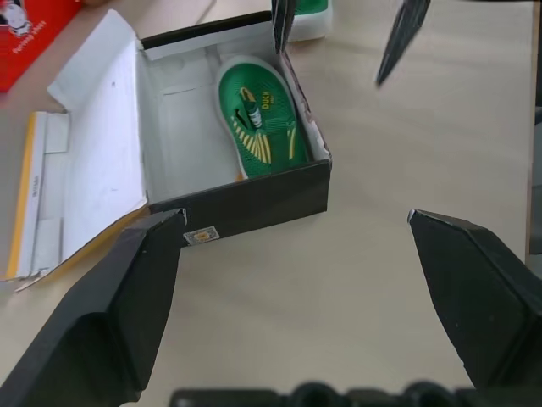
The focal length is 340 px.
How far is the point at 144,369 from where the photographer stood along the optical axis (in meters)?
0.071

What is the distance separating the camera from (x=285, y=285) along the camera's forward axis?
0.239 m

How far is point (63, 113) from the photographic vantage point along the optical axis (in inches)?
13.61

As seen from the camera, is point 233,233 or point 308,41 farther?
point 308,41

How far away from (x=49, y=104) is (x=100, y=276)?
0.375 metres

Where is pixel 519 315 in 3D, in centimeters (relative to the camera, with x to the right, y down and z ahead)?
(4.6, 2.0, 6.0)

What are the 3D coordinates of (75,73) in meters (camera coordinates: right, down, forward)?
(-0.193, -0.132, 0.331)

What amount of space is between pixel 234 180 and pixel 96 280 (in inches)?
8.59

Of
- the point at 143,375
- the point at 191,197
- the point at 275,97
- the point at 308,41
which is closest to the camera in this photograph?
the point at 143,375

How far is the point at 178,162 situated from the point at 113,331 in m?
0.245

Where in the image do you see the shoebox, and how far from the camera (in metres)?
(254, 208), 0.234 metres

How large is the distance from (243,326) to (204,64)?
0.257 meters

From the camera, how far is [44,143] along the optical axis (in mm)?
323

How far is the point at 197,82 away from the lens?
1.099 feet

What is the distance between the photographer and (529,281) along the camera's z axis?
6.4 cm

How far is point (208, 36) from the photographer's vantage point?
32.2 centimetres

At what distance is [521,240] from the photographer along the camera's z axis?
0.238 metres
